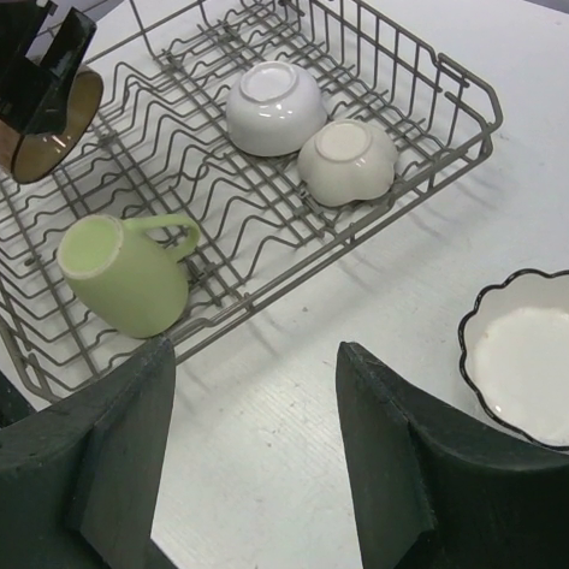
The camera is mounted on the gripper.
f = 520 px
> If this image were projected onto a see-through screen, is the brown bowl located at <29, 155> on the left or right for viewers behind the screen?
right
> If a curtain were drawn across the photo starting from the left edge, would the brown bowl located at <29, 155> be hidden before the centre is?
yes
